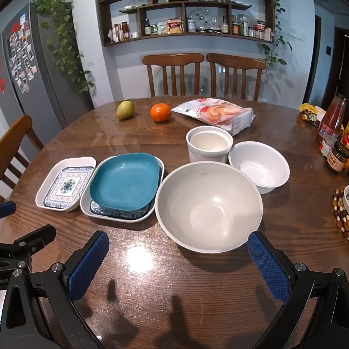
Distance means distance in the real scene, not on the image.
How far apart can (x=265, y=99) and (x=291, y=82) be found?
316mm

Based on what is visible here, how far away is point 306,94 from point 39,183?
6.248 ft

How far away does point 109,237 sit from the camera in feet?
0.775

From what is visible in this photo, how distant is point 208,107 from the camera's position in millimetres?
421

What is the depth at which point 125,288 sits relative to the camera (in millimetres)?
180

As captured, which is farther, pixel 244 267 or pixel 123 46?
pixel 123 46

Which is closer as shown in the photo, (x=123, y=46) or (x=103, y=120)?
(x=103, y=120)

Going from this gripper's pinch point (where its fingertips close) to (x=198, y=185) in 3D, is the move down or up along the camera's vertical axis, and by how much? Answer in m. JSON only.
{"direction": "up", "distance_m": 0.027}

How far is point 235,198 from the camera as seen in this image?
236 millimetres

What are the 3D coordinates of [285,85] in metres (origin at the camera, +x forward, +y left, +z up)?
(1.062, -0.969, 0.806)

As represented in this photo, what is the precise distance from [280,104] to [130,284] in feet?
5.475

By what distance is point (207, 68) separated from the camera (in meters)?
1.076

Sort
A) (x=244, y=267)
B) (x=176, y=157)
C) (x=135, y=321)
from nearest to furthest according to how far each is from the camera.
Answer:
1. (x=135, y=321)
2. (x=244, y=267)
3. (x=176, y=157)

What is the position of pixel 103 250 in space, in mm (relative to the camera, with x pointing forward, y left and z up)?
(95, 48, -50)

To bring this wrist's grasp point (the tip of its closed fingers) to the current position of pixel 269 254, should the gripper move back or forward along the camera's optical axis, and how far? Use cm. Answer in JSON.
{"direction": "back", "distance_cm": 5.3}

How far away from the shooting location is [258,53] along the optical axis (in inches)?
36.52

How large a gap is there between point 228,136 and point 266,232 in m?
0.182

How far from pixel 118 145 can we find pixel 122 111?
5.52 inches

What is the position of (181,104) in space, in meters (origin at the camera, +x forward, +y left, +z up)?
(0.517, -0.022, 0.234)

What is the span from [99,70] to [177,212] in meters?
1.404

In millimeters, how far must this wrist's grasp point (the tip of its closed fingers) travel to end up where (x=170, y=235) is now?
56

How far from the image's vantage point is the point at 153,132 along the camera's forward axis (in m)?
0.428

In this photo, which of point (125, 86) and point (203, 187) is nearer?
point (203, 187)

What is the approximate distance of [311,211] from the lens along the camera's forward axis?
0.228m

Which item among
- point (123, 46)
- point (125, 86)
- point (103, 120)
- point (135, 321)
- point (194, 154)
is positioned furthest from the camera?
point (125, 86)

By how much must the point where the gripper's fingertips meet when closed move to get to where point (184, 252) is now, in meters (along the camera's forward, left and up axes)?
(0.087, -0.009, -0.065)

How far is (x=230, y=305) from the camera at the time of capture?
154mm
